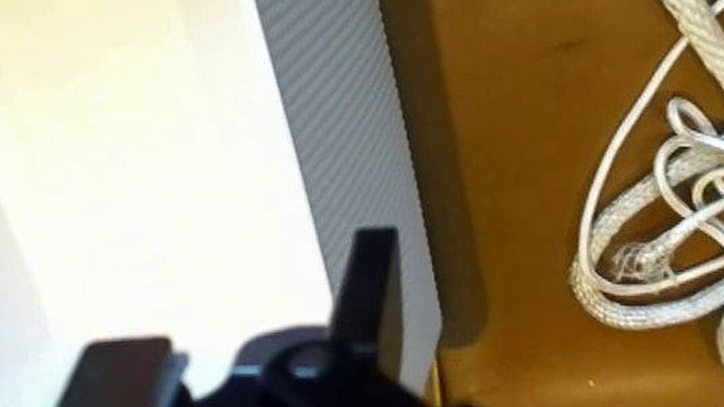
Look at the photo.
Q: Which is more close to camera, the point at (343, 345) or the point at (29, 31)?
A: the point at (343, 345)
Q: In this image, which is closer: the point at (161, 79) or the point at (354, 367)?
A: the point at (354, 367)
Q: Tell me the distance between the camera and the point at (438, 295). Measure in inches.
A: approx. 23.7 inches
